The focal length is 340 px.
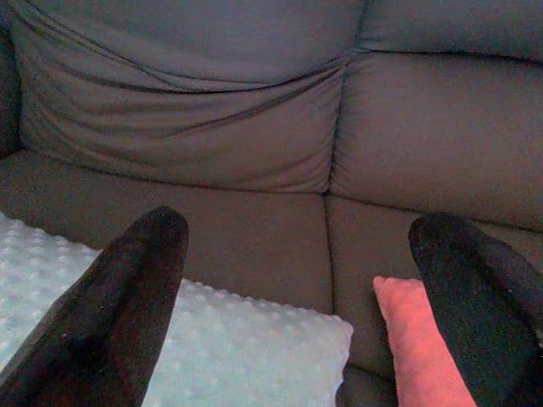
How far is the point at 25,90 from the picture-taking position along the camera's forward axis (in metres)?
0.515

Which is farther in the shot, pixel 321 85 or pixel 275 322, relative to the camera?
pixel 321 85

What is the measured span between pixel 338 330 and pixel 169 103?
37.6 cm

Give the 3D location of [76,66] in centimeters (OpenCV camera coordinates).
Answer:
(-26.9, -18.5, 47.3)

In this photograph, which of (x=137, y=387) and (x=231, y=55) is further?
(x=231, y=55)

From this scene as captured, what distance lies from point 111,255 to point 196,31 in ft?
1.499

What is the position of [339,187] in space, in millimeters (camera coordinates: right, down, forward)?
(117, -19, 574)

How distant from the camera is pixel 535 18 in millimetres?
469

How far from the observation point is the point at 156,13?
0.445 m

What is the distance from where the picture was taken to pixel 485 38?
49.9cm

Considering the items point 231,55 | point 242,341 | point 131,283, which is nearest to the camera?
point 131,283

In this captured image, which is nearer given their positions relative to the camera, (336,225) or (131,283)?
(131,283)

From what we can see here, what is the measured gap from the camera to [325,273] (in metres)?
0.455

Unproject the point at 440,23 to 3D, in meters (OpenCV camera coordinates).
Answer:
(0.247, -0.255, 0.491)

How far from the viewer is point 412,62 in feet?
1.717

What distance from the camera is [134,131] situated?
49.9 cm

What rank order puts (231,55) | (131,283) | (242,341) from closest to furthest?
(131,283) < (242,341) < (231,55)

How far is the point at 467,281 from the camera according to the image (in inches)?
2.88

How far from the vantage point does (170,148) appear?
1.672 ft

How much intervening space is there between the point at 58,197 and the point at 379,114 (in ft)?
1.599

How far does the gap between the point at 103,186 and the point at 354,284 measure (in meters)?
0.386

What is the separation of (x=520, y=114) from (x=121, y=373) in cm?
62.9

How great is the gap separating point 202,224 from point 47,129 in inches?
11.02
